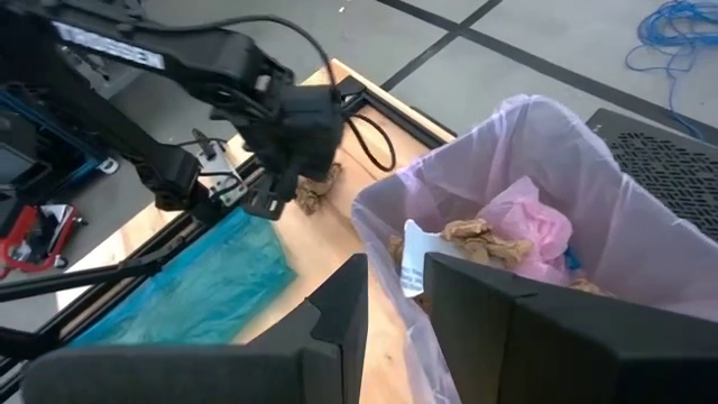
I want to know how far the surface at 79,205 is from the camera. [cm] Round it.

218 cm

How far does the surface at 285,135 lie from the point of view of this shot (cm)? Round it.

43 cm

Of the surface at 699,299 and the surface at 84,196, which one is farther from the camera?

the surface at 84,196

